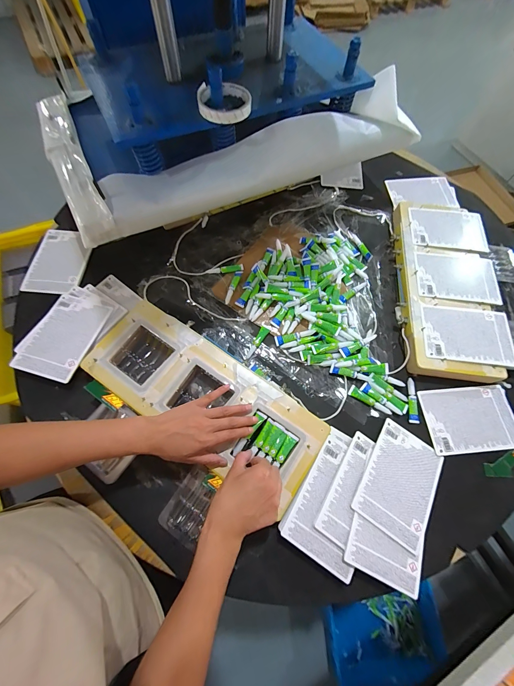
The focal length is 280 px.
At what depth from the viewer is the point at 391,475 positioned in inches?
18.06

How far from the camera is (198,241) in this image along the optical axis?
65.2cm

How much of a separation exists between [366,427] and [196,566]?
13.33 inches

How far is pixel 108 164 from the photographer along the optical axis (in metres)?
0.583

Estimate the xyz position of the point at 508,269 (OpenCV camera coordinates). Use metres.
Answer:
(0.580, -0.169, 0.642)

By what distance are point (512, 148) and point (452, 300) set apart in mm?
2030

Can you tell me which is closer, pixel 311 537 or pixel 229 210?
pixel 311 537

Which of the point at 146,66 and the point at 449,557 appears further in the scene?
the point at 146,66

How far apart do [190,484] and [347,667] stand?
104.5 centimetres

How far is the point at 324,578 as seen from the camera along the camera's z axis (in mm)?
414

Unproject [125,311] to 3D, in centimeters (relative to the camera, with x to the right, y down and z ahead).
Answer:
(-26.9, -6.5, 56.9)

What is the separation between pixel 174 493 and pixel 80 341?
0.332 meters

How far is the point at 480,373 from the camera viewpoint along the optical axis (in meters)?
0.510

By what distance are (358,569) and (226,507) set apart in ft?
0.744

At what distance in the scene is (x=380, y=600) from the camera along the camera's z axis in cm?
103.7

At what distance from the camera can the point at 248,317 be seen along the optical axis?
575 millimetres

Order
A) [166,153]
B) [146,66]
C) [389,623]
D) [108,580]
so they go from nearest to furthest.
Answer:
1. [108,580]
2. [166,153]
3. [146,66]
4. [389,623]

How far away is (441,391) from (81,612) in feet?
1.977

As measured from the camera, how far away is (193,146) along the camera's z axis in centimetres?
49.4

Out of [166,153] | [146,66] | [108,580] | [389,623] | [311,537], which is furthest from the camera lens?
[389,623]

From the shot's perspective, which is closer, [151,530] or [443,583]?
[151,530]

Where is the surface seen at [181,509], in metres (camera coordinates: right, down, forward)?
(-0.120, 0.265, 0.444)

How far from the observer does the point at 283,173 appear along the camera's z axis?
0.532m
